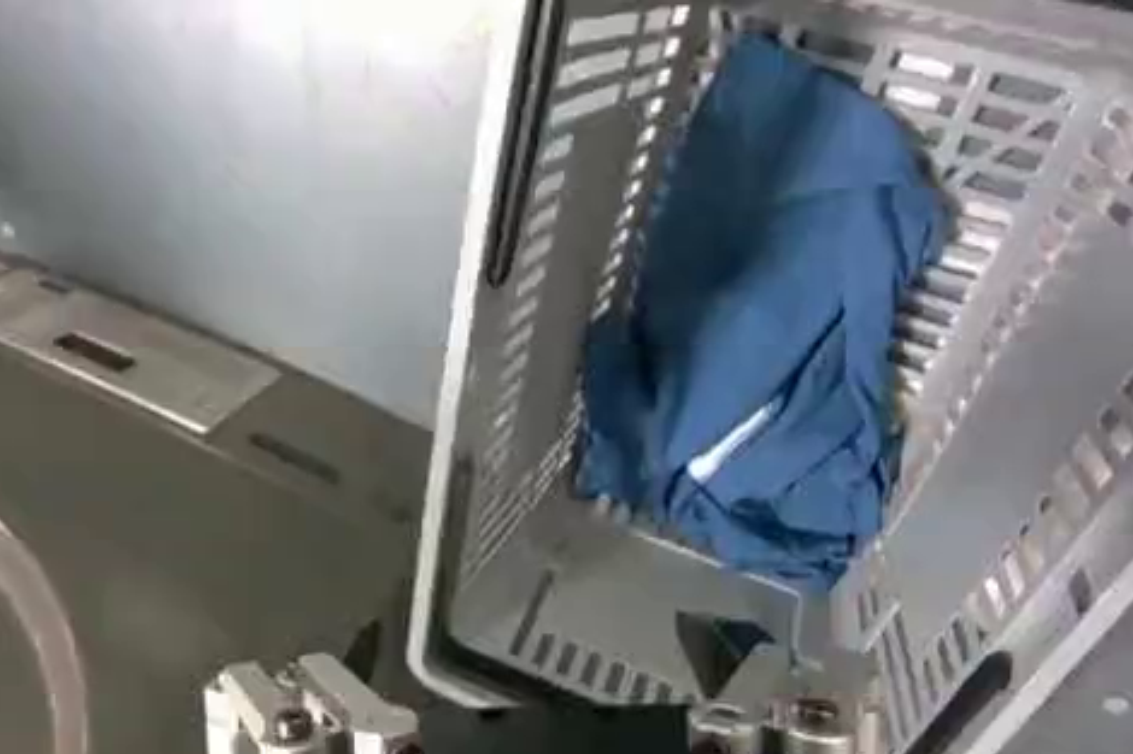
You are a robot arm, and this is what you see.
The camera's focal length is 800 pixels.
the cloth @ column 765, row 314 len: 289 mm
width (the cloth @ column 765, row 314): 160 mm
the cloth @ column 765, row 314 distance to camera: 455 mm
